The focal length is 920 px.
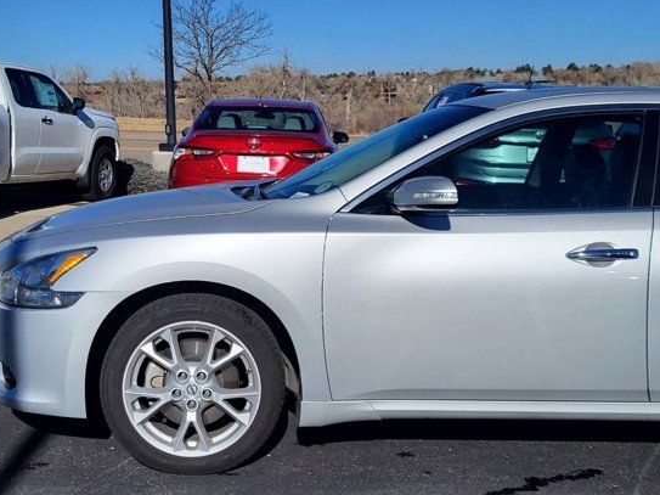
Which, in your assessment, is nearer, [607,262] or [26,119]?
[607,262]

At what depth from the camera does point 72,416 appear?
4.01 m

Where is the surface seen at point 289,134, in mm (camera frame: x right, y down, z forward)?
(-399, -1126, 9159)

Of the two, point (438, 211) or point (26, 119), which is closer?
point (438, 211)

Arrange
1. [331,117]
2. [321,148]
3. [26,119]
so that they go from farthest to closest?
1. [331,117]
2. [26,119]
3. [321,148]

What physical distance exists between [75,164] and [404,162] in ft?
31.0

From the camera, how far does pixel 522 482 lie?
4.06 meters

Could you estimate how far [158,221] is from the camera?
13.3ft

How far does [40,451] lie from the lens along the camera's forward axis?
4.32m

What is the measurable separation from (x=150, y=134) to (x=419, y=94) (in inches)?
633

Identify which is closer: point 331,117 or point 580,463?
point 580,463

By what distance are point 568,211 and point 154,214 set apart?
1.85 meters

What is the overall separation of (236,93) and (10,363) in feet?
106

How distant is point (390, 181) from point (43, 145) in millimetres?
8827

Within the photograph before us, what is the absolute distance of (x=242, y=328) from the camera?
3943mm

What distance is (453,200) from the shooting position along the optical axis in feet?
12.6

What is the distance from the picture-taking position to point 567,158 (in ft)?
14.0

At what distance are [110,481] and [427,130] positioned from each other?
7.09 feet

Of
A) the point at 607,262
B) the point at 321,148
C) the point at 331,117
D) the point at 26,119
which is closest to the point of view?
the point at 607,262

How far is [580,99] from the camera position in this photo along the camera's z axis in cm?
425

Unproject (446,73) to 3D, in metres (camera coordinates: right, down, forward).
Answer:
(5.77, -8.60, 45.66)

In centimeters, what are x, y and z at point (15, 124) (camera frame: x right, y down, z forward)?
(-389, -152, 1130)

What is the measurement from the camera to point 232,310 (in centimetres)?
395
